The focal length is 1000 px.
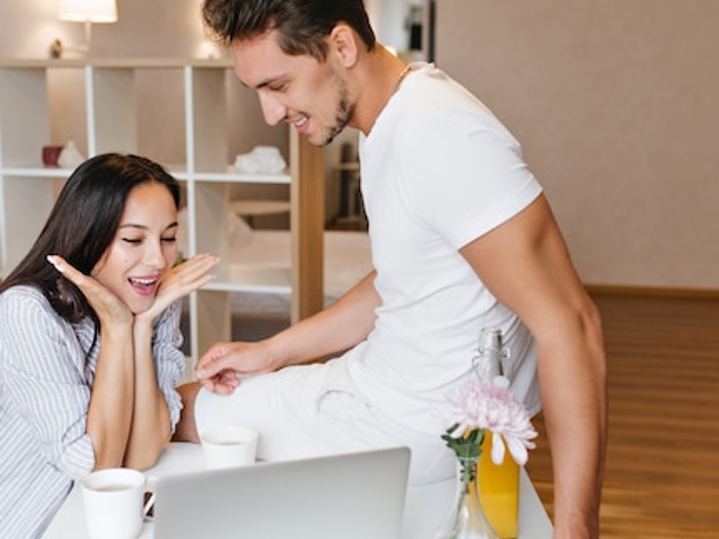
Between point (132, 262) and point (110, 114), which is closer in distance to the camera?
point (132, 262)

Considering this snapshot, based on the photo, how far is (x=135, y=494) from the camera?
3.70 feet

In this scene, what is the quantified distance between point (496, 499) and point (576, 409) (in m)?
0.16

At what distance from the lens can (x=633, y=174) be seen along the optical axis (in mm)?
5779

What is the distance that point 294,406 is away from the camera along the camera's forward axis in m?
1.58

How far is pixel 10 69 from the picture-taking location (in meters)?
3.18

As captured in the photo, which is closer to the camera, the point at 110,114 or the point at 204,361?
the point at 204,361

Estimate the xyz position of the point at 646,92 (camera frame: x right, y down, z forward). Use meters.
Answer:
(1.62, -1.00, 5.68)

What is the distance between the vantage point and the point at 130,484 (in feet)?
3.87

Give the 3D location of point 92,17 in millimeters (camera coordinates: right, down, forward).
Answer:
(-1146, -1082, 4251)

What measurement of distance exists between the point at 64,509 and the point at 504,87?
4.93 m

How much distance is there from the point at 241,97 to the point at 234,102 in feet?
0.40

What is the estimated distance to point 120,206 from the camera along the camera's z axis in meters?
1.51

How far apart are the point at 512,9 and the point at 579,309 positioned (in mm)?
4754

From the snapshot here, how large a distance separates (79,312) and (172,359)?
0.20m

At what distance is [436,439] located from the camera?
4.56 feet

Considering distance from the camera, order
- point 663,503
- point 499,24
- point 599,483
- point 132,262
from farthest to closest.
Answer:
point 499,24, point 663,503, point 132,262, point 599,483

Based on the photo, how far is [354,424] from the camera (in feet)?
4.87

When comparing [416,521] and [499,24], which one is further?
[499,24]

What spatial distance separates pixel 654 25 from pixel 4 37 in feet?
11.6

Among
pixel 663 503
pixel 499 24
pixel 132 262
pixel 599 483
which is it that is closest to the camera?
pixel 599 483

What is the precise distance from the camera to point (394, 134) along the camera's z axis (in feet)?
4.40

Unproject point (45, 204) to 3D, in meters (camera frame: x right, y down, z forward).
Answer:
(-1.07, -0.22, 3.39)
